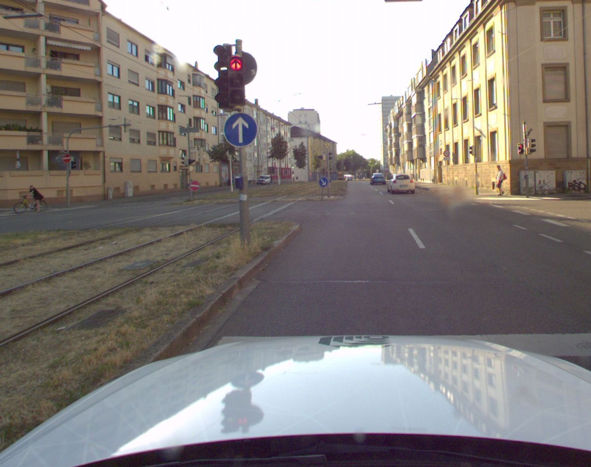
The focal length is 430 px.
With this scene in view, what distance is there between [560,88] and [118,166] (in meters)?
35.9

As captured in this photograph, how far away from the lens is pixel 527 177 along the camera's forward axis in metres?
21.5

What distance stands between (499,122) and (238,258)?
903 inches

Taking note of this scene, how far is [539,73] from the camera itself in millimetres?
22247

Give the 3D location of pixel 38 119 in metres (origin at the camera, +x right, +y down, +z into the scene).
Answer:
(-18.58, -8.47, 33.41)

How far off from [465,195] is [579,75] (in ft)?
30.9

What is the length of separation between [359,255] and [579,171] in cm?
2104

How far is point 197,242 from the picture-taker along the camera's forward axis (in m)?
10.2

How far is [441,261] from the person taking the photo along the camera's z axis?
7169mm

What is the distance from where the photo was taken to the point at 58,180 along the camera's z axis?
33929 mm

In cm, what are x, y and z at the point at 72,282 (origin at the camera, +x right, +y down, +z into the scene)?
(-316, 64, 685)

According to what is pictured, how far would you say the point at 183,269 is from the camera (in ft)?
23.1

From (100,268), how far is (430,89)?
45023mm

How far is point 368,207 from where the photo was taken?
1817 cm

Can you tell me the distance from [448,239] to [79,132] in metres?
34.9

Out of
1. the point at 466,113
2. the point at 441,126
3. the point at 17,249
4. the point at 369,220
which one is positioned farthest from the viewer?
the point at 441,126

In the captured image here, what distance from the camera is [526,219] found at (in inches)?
490

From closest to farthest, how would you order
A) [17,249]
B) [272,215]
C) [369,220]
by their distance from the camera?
[17,249], [369,220], [272,215]

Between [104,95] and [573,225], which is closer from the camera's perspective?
[573,225]

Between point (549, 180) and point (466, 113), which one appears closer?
point (549, 180)

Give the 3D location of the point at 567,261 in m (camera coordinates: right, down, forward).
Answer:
(4.62, 0.48, 6.86)

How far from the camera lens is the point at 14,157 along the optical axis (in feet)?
112

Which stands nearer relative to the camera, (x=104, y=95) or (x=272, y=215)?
(x=272, y=215)
